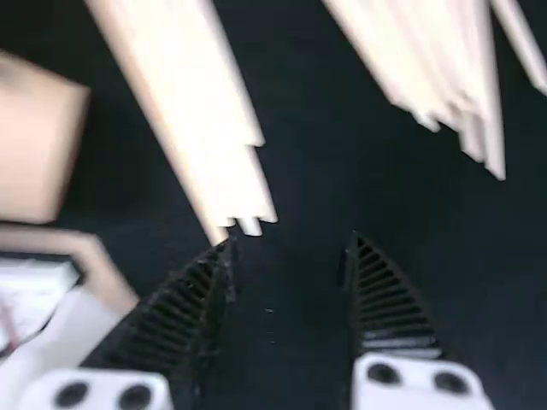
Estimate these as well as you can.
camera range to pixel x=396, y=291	10 cm
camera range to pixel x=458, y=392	7 cm
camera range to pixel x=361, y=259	11 cm
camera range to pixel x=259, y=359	23 cm
